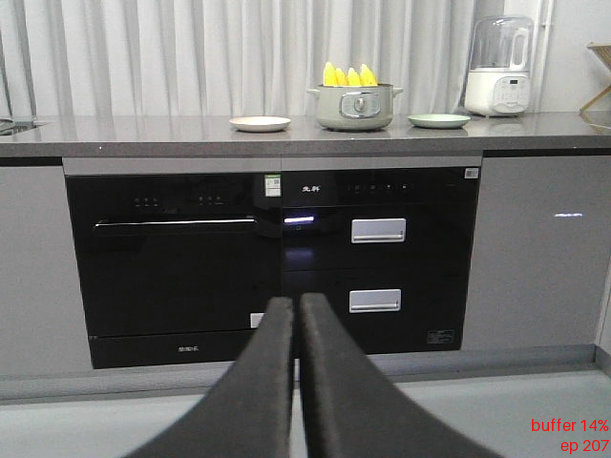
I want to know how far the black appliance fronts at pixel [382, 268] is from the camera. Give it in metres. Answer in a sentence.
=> The range from the camera to the black appliance fronts at pixel [382, 268] is 1.45 meters.
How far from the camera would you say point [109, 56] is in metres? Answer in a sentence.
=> From the lens, point [109, 56] is about 1.78 meters away.
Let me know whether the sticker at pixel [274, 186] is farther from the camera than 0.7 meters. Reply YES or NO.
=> YES
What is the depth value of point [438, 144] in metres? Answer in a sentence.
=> The range from the camera to point [438, 144] is 1.33 meters.
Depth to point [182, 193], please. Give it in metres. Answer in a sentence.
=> Relative to the camera, point [182, 193] sits at a depth of 1.32 meters.
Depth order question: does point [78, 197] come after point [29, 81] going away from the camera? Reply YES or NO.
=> NO
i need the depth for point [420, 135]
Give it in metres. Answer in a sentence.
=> The distance from the camera to point [420, 135] is 1.38 meters.
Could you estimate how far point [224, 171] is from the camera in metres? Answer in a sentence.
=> From the viewpoint of this photo, point [224, 171] is 1.31 meters away.
